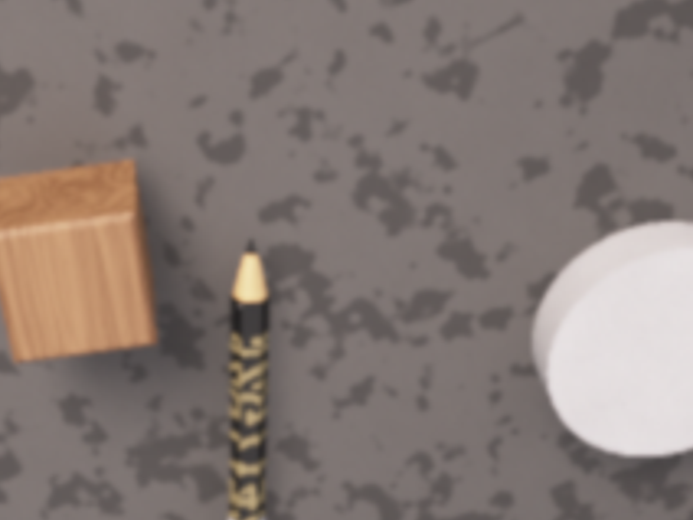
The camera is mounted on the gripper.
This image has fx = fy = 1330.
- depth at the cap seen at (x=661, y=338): 29.2 centimeters
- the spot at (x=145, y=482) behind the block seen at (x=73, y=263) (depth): 5.8 centimeters
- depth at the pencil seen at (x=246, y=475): 29.9 centimeters
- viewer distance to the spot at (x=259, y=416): 29.3 centimeters
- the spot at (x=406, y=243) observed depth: 28.8 centimeters
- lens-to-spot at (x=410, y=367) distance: 30.2 centimeters
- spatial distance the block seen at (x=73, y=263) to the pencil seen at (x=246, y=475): 7.7 centimeters
